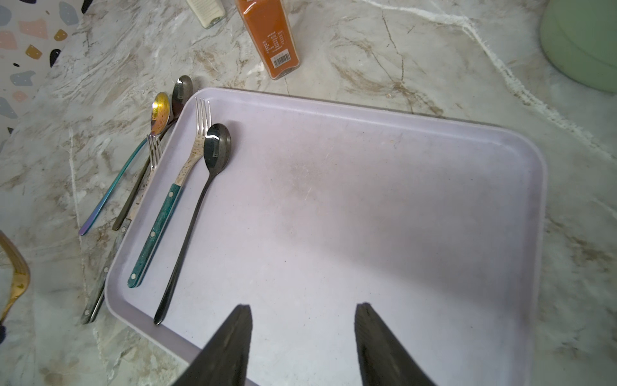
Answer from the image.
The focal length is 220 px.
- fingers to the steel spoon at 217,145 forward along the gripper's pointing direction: 0.176 m.
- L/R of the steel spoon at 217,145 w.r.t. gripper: Left.
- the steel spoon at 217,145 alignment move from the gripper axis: Left: 0.100 m, up: 0.023 m.
